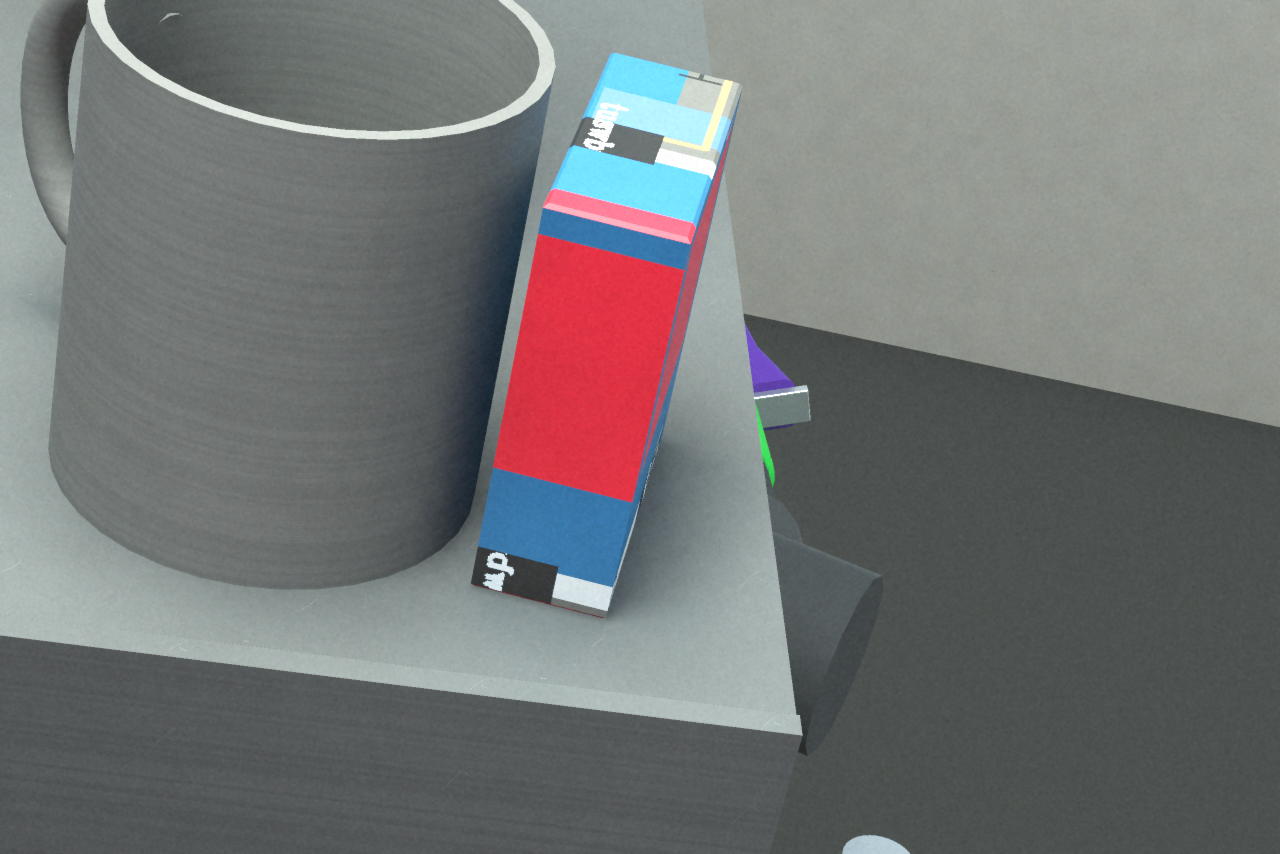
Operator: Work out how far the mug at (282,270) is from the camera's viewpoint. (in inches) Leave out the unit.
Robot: 20
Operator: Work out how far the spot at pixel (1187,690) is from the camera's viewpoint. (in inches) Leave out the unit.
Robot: 133
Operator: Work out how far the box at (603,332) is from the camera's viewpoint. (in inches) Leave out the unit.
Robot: 20
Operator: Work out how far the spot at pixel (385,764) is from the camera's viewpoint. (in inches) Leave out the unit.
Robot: 21
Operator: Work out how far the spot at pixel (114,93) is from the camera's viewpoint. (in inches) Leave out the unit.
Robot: 20
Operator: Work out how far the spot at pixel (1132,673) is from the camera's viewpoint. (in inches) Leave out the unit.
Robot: 133
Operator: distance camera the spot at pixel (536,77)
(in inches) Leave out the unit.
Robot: 21
